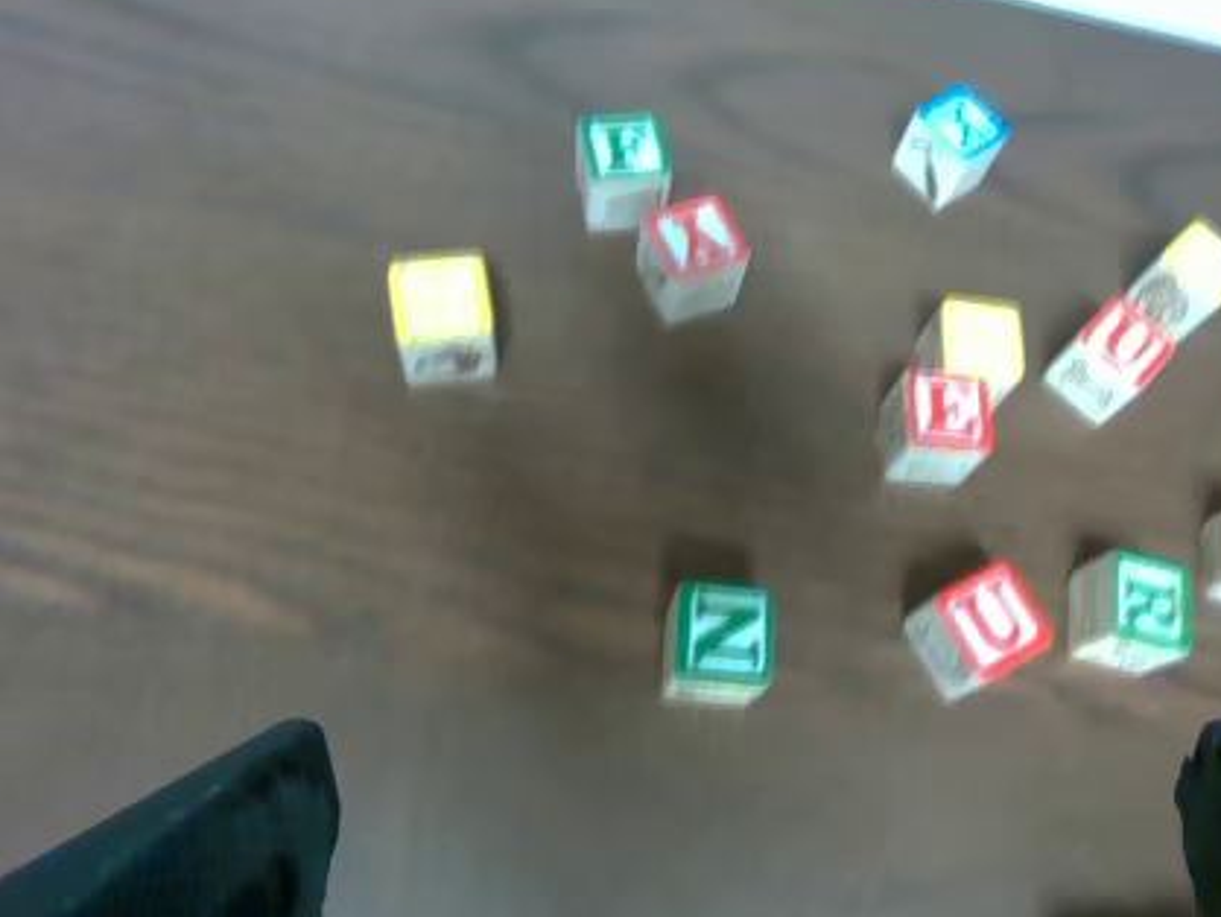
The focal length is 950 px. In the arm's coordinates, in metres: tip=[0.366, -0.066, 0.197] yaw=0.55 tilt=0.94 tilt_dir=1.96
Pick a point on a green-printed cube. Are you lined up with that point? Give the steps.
Green-printed cube: pixel (722, 614)
Spot straight below the gripper: (598, 866)
Error right in the picture ~ 0.029 m
Error up in the picture ~ 0.068 m
Picture right, in the arm's axes = (cos(yaw), sin(yaw)) = (cos(0.55), sin(0.55)) = (0.853, 0.523)
Picture up, in the arm's axes = (-sin(yaw), cos(yaw)) = (-0.523, 0.853)
Move = error right * picture right + error up * picture up = 0.029 * (0.853, 0.523) + 0.068 * (-0.523, 0.853) = (-0.011, 0.073) m
Target = tip + move = (0.366, -0.066) + (-0.011, 0.073) = (0.355, 0.007) m
Length of the move = sqrt((-0.011)**2 + 0.073**2) = 0.074 m
Lined up (within 0.02 m)? 0.074 >= 0.02, so no
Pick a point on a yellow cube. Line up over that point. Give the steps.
Yellow cube: pixel (968, 343)
Spot straight below the gripper: (598, 866)
Error right in the picture ~ 0.113 m
Error up in the picture ~ 0.171 m
Picture right, in the arm's axes = (cos(yaw), sin(yaw)) = (cos(0.55), sin(0.55)) = (0.853, 0.523)
Picture up, in the arm's axes = (-sin(yaw), cos(yaw)) = (-0.523, 0.853)
Move = error right * picture right + error up * picture up = 0.113 * (0.853, 0.523) + 0.171 * (-0.523, 0.853) = (0.007, 0.205) m
Target = tip + move = (0.366, -0.066) + (0.007, 0.205) = (0.373, 0.139) m
Length of the move = sqrt(0.007**2 + 0.205**2) = 0.205 m
Lined up already (within 0.02 m)? 0.205 >= 0.02, so no
